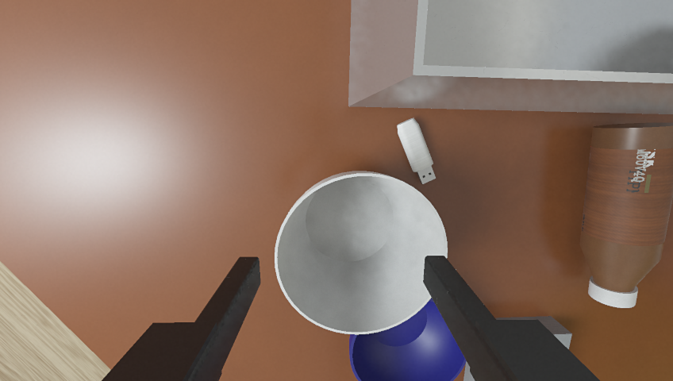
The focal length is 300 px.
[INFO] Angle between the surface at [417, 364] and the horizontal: 56°
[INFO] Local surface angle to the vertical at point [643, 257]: 77°
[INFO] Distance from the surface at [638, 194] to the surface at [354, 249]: 209 mm
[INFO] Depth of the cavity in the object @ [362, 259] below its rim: 70 mm
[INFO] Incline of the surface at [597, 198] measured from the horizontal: 89°
